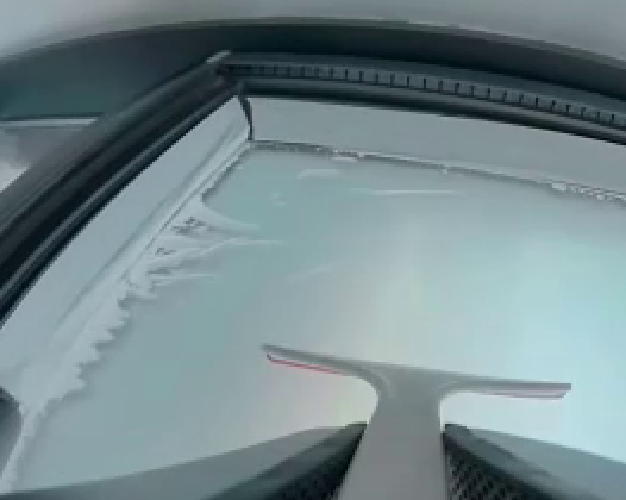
<question>Between the surface at (462, 189) and the surface at (493, 175), how far is it?</question>
<answer>about 4.5 cm</answer>
<question>In this picture, how far from the camera is the surface at (384, 315)?</question>
<answer>about 22.0 cm</answer>
<question>Less than 20 cm between the lens and the surface at (493, 175)?</question>
<answer>no</answer>
<question>I want to know how far the surface at (443, 215) is from the camera.</question>
<answer>about 28.2 cm</answer>
<question>What distance separates the surface at (505, 5) from the camera?</question>
<answer>about 28.2 cm</answer>
<question>What is the depth value of the surface at (86, 153)?</question>
<answer>about 25.9 cm</answer>
